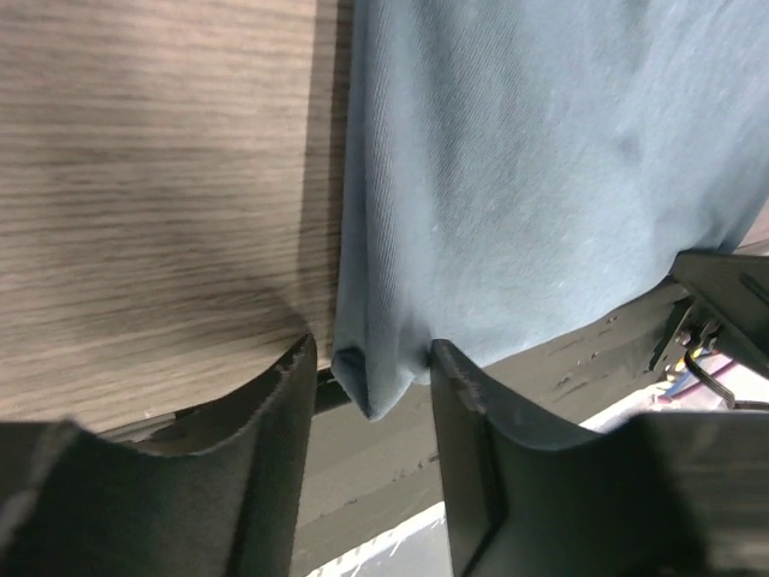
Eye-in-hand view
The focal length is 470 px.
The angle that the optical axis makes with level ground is 43 deg.
